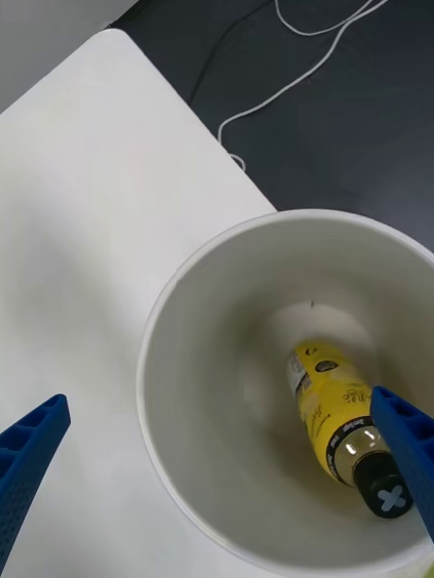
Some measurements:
1. Hey, which is nearer the camera, the point at [69, 63] or the point at [4, 388]?
A) the point at [4, 388]
B) the point at [69, 63]
A
2. Estimate the true distance between the point at [197, 52] and the point at [187, 421].
A) 60.4 inches
B) 38.8 inches
A
3. Please compare the point at [187, 421] and the point at [342, 143] and say which is nearer to the camera.
A) the point at [342, 143]
B) the point at [187, 421]
B
4. How far away from the viewer does the point at [197, 52] sit?
A) 115.4 inches
B) 162.3 inches
C) 82.0 inches
D) 58.3 inches
D
5. Please estimate how far the point at [171, 442] lies from the point at [4, 388].
A) 22.8 inches
B) 14.8 inches
C) 9.6 inches
B
6. Farther one, the point at [171, 442] or the point at [413, 184]?
A) the point at [171, 442]
B) the point at [413, 184]
B
7. How far apart, point to point, are the point at [342, 143] and the point at [69, 63]?
A) 56.0 inches
B) 36.0 inches
B
